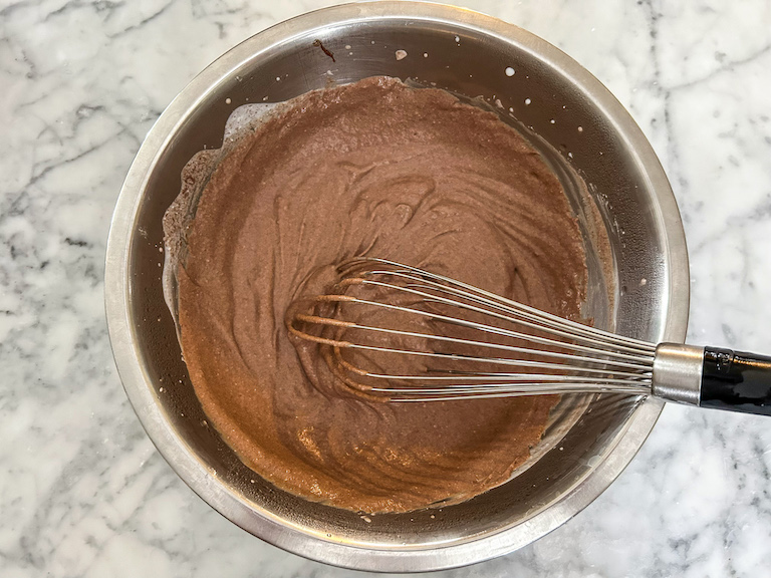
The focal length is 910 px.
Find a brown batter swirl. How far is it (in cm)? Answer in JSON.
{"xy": [386, 213], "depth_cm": 41.0}
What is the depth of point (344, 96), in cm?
40.3
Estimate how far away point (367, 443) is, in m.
0.396
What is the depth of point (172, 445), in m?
0.352
